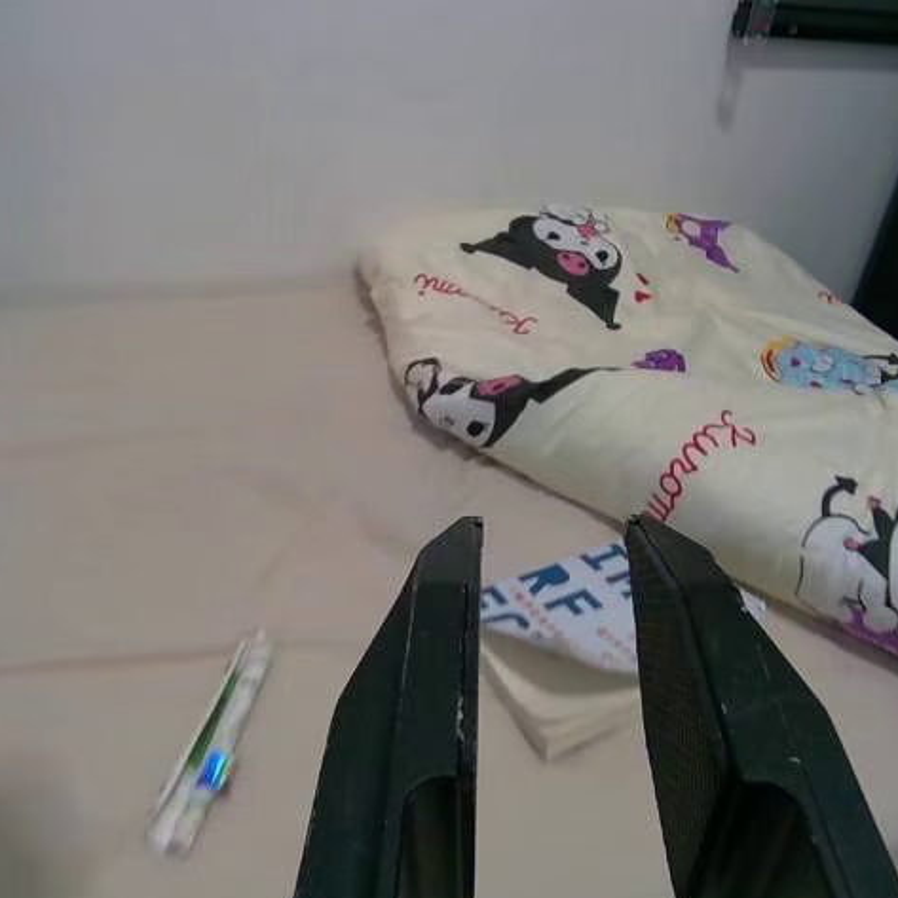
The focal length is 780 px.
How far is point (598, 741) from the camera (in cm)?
51.3
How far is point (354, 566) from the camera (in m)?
0.62
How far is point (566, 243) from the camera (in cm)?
99.6
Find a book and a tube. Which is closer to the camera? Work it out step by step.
Book: at (602, 617), depth: about 57.4 cm
Tube: at (209, 739), depth: about 48.0 cm
Comparison: 48.0 < 57.4
Answer: tube
